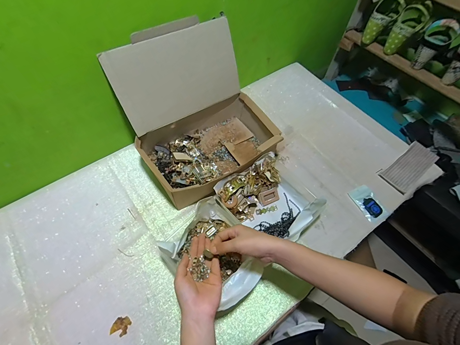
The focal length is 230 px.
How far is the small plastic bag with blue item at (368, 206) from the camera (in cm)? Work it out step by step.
Opposite edges: (355, 188), (382, 221)
True span: about 11.6 cm
Apparent span = sqrt((382 - 355)^2 + (221 - 188)^2) = 43 px
Depth = focal length * true span / apparent span = 230 * 11.6 / 43 = 62.0 cm
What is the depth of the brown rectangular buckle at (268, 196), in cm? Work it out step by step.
Opposite edges: (258, 200), (278, 193)
True span: about 5.5 cm
Apparent span = sqrt((278 - 258)^2 + (200 - 193)^2) = 21 px
Depth = focal length * true span / apparent span = 230 * 5.5 / 21 = 60.2 cm
